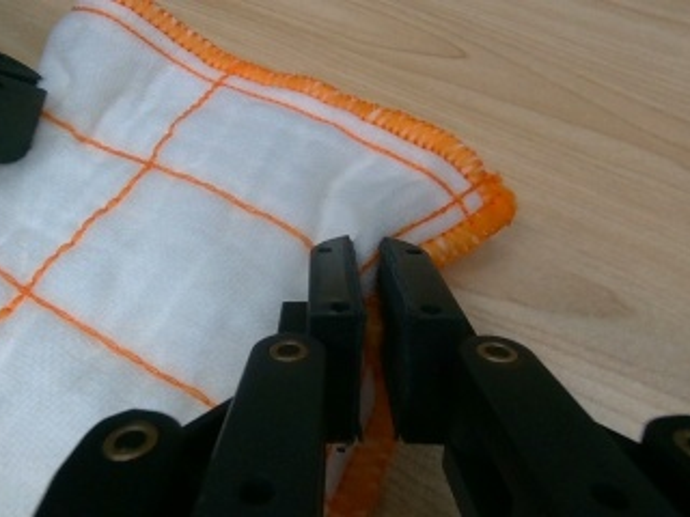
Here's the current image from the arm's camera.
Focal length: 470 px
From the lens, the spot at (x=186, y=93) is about 4.9 in away.
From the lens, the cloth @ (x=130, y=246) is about 3.8 in away.
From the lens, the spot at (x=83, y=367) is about 3.4 in away.
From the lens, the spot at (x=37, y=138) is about 4.5 in away.
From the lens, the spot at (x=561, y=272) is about 4.8 in away.
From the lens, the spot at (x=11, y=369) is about 3.3 in away.
